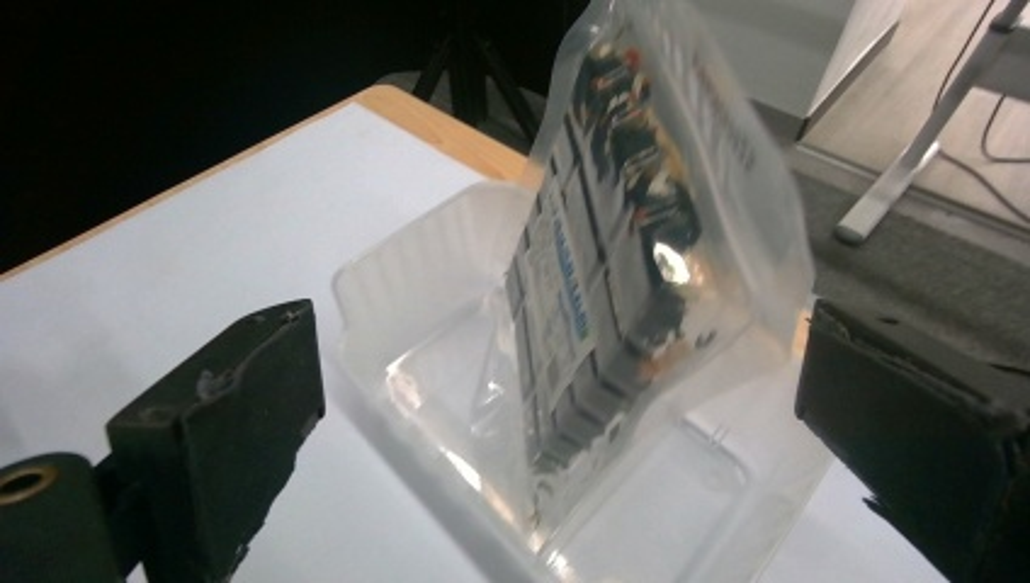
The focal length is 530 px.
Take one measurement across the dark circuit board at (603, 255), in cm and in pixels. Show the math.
Physical span: about 15.3 cm
Edge pixels: (591, 53), (615, 433)
Span in pixels = sqrt((615 - 591)^2 + (433 - 53)^2) = 381 px
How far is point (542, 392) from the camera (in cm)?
25.3
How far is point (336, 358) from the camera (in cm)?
35.6
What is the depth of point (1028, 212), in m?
1.332
